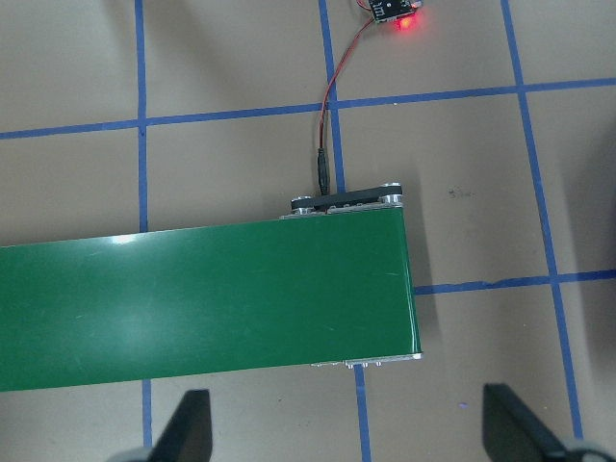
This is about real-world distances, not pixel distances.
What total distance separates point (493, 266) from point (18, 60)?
0.637m

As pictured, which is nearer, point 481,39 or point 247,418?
point 247,418

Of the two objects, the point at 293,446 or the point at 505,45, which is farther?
the point at 505,45

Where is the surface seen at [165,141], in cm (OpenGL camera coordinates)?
(-17.9, 10.8, -54.2)

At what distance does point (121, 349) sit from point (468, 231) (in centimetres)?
39.9

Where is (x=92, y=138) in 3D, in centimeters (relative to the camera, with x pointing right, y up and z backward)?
(-26.8, 11.3, -54.4)

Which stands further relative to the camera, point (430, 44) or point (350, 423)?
point (430, 44)

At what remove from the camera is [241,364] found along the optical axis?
43.5cm

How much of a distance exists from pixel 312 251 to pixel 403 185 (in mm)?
155

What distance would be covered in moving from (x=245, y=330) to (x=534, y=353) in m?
0.327

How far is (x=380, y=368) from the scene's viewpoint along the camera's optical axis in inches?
19.80

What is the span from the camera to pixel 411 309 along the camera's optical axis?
0.444 meters

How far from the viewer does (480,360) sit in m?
0.503

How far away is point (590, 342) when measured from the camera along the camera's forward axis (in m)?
0.505

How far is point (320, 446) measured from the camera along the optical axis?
0.492 metres

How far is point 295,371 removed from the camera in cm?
50.4

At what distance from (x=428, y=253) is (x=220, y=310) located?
24.6 centimetres

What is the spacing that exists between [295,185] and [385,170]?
10.9 centimetres

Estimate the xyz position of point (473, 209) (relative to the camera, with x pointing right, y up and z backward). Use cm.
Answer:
(19.1, 2.5, -52.8)

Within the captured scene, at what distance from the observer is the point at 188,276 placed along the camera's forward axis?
45.0 cm

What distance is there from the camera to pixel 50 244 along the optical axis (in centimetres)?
45.5
